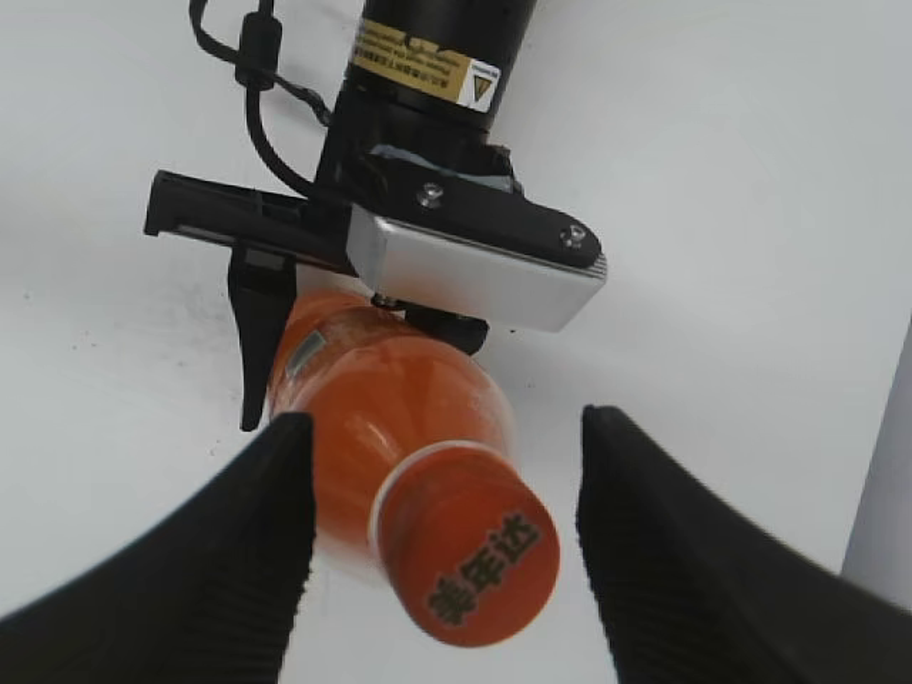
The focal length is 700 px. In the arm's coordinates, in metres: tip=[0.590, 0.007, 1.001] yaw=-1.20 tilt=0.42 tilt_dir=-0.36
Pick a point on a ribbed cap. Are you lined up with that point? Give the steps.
Ribbed cap: at (469, 547)
Where the gripper would land: (452, 463)
Error right in the image ≈ 0.000 m
Error up in the image ≈ -0.009 m
Image right, in the arm's axes = (cos(yaw), sin(yaw)) = (cos(-1.20), sin(-1.20)) = (0.362, -0.932)
Image up, in the arm's axes = (-sin(yaw), cos(yaw)) = (0.932, 0.362)
Move = error right × image right + error up × image up = 0.000 × (0.362, -0.932) + (-0.009) × (0.932, 0.362) = (-0.008, -0.003) m
New position = tip + move = (0.590, 0.007) + (-0.008, -0.003) = (0.582, 0.004) m
Distance to move = √((-0.008)² + (-0.003)²) = 0.009 m
Lined up (within 0.02 m)? 0.009 < 0.02, so yes
